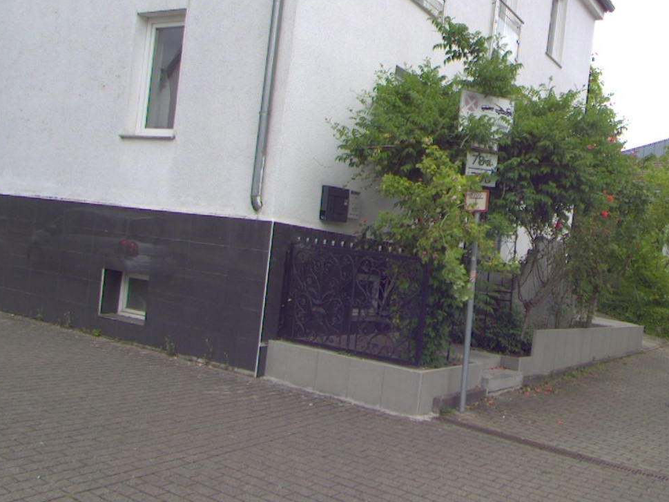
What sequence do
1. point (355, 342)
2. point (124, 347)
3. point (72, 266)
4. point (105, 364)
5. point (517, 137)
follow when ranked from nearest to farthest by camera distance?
1. point (517, 137)
2. point (105, 364)
3. point (355, 342)
4. point (124, 347)
5. point (72, 266)

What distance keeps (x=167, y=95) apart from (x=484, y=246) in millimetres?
5242

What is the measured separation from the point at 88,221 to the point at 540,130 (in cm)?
555

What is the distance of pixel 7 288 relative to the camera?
392 inches

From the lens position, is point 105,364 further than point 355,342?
No

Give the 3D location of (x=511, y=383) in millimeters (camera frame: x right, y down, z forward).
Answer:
(2016, 1463, 7550)

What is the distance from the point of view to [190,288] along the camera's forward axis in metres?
7.87

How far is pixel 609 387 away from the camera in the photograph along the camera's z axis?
860cm

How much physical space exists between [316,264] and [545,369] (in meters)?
3.39

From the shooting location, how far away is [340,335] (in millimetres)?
6835

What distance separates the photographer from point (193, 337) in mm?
7813

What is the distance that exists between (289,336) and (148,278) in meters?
2.18

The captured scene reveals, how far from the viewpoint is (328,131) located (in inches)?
307

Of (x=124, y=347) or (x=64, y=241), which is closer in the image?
(x=124, y=347)

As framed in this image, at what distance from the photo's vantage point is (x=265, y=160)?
7310 mm

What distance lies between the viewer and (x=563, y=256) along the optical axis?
28.4ft

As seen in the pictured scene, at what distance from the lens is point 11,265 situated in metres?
9.93

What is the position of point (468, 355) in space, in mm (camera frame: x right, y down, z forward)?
(1551, 1166, 7736)

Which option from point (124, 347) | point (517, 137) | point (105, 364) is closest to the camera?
point (517, 137)

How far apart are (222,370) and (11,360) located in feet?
6.30

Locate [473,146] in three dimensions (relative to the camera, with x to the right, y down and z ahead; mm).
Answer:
(1322, -958, 6399)

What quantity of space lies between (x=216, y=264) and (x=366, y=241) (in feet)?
5.35

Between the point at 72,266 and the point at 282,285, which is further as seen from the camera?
the point at 72,266
